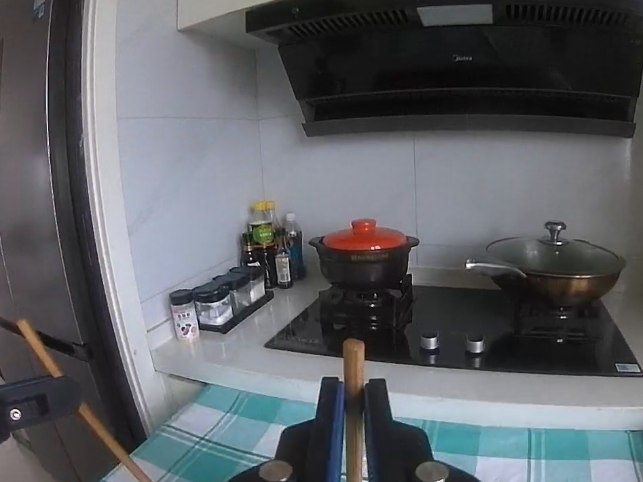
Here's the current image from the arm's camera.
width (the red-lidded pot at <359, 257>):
8.5 inches
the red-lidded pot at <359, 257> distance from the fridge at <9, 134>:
39.1 inches
